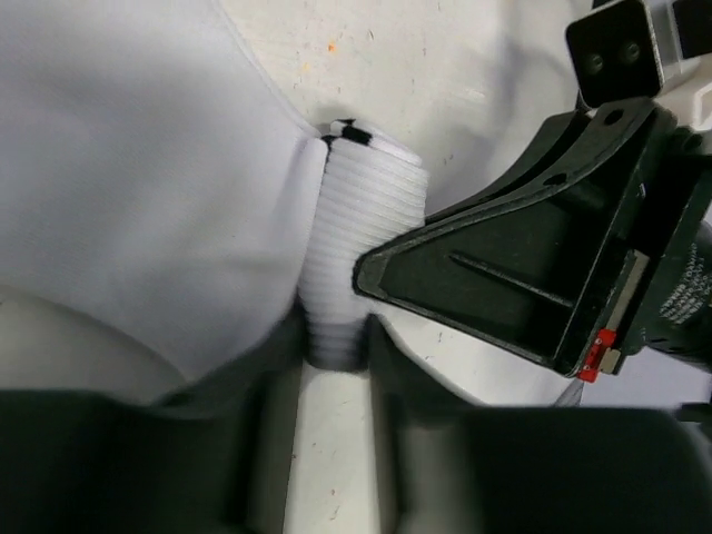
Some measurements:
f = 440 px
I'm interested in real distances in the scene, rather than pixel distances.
the spot at (239, 457) to the spot at (183, 307) straight line: 5.7 centimeters
the spot at (283, 445) behind the spot at (239, 457) (depth): 4.7 centimeters
farther one between the spot at (255, 488) and the spot at (183, 307): the spot at (183, 307)
the spot at (211, 358) to the spot at (255, 488) straight line: 5.2 centimeters
